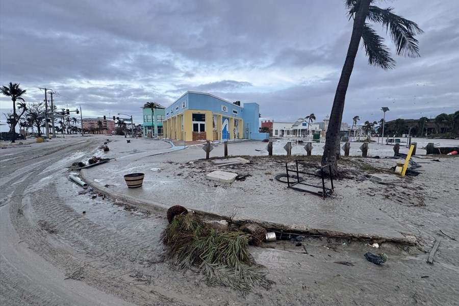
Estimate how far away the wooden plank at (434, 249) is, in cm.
284.7
